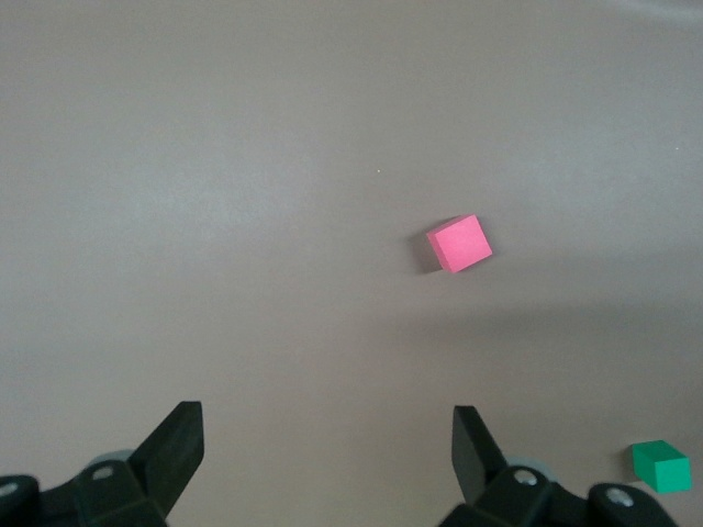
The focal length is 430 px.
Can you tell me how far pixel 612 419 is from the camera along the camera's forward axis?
652mm

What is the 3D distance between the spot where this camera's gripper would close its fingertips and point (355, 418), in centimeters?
51.4

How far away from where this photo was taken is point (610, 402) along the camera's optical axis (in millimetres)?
650

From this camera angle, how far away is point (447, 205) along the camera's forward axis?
2.025 ft

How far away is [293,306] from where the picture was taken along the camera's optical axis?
0.63m

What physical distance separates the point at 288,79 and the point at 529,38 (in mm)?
345

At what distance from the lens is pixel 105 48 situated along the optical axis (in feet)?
1.94

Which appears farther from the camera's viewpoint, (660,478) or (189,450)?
(660,478)

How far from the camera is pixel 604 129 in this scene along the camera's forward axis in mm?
608

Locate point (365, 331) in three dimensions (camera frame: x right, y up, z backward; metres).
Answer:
(0.015, -0.093, -0.635)

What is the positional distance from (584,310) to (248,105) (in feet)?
1.89

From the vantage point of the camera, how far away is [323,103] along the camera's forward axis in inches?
23.67

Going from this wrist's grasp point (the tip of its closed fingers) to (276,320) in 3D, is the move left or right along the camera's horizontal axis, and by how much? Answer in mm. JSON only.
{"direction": "left", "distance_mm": 106}

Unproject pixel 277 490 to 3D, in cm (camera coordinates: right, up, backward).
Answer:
(-12.1, -34.7, -66.1)

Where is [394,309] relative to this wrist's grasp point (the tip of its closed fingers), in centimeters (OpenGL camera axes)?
(6.9, 0.2, -46.8)

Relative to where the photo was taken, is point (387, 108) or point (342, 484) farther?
point (342, 484)

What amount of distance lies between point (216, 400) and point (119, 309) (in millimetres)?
199

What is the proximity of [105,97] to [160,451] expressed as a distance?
63.5 centimetres

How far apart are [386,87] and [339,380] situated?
1.419ft

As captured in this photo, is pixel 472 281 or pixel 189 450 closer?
pixel 189 450

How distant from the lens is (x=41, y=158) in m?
0.60

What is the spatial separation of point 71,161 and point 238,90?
0.857 feet

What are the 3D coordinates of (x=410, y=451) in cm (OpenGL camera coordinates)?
(8.6, -28.4, -65.6)

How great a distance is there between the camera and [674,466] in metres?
0.60

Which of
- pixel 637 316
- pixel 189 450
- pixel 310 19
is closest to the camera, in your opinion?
pixel 189 450

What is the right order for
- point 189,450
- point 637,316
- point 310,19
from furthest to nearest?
point 637,316 → point 310,19 → point 189,450

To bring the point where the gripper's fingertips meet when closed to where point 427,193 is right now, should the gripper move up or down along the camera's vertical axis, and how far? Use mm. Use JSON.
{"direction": "up", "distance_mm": 170}
